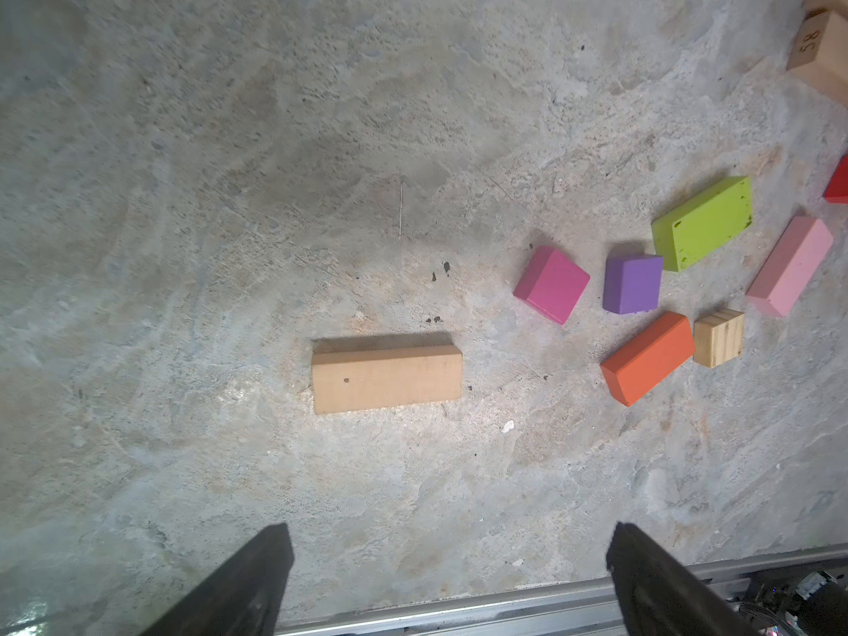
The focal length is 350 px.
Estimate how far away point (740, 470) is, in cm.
32.1
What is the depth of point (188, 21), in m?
0.13
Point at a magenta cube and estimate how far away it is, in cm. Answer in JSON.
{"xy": [551, 285], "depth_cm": 19.0}
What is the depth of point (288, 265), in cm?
16.2
